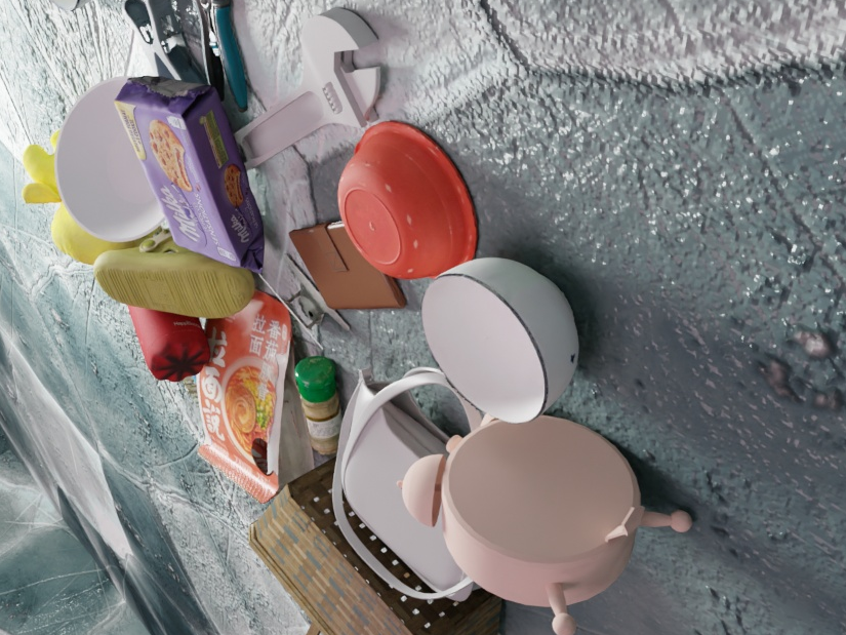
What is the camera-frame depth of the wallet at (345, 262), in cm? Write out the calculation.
Edge pixels: (289, 233), (405, 305)
Actual size across the view ≈ 12.0 cm
Size in the image = √((405 − 289)² + (305 − 233)²) = 137 px
Focal length ≈ 940 px
Depth = focal length × actual size / size in the image = 940 × 12.0 / 137 = 82.3 cm
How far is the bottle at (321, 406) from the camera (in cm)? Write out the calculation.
Edge pixels: (313, 356), (324, 456)
Actual size across the view ≈ 10.5 cm
Size in the image = √((324 − 313)² + (456 − 356)²) = 101 px
Depth = focal length × actual size / size in the image = 940 × 10.5 / 101 = 97.7 cm
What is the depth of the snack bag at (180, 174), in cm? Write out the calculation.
Edge pixels: (157, 77), (238, 267)
Actual size across the view ≈ 19.4 cm
Size in the image = √((238 − 157)² + (267 − 77)²) = 207 px
Depth = focal length × actual size / size in the image = 940 × 19.4 / 207 = 88.1 cm
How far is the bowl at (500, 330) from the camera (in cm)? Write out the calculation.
Edge pixels: (502, 258), (502, 421)
Actual size across the view ≈ 11.0 cm
Size in the image = 421 − 258 = 163 px
Depth = focal length × actual size / size in the image = 940 × 11.0 / 163 = 63.4 cm
